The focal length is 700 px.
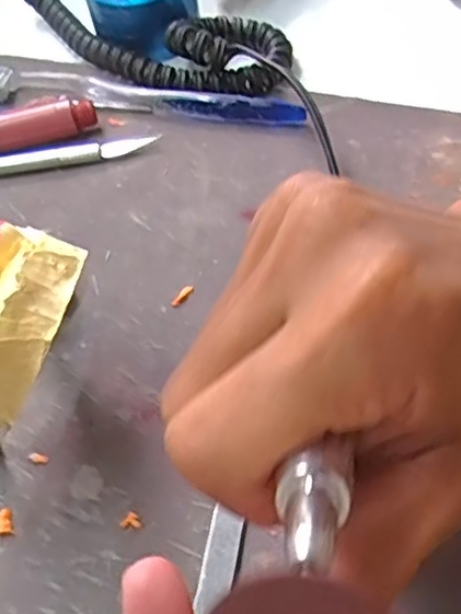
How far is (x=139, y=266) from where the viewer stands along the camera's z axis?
28.4 centimetres

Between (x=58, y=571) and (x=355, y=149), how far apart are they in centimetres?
20.8

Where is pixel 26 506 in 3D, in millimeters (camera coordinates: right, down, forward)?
(-65, 63, 232)

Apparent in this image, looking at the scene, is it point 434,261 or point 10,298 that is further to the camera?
point 10,298

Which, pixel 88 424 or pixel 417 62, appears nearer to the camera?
pixel 88 424

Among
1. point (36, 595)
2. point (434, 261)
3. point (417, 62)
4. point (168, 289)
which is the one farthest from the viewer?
point (417, 62)

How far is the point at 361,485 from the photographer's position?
14.1 centimetres

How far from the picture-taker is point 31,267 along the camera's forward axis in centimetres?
19.1

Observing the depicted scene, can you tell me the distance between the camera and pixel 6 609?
21.5cm

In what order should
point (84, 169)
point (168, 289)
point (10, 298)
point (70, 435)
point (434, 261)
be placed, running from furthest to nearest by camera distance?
point (84, 169) → point (168, 289) → point (70, 435) → point (10, 298) → point (434, 261)

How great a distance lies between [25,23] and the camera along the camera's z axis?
1.345ft

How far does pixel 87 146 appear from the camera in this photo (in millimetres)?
321

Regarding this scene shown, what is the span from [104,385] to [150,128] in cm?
14.1

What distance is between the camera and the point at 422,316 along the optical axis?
124mm

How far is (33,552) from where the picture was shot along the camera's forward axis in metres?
0.223

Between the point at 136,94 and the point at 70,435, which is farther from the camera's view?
the point at 136,94

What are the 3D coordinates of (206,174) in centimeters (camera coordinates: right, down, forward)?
(-1.1, -6.0, 31.2)

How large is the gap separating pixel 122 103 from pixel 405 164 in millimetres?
143

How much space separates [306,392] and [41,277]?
0.314 ft

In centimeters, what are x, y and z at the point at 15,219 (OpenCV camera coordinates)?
(-9.4, -3.9, 30.9)

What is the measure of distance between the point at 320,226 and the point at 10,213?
208 mm

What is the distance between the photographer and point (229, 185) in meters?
0.307

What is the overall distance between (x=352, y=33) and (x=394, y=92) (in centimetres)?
5.2
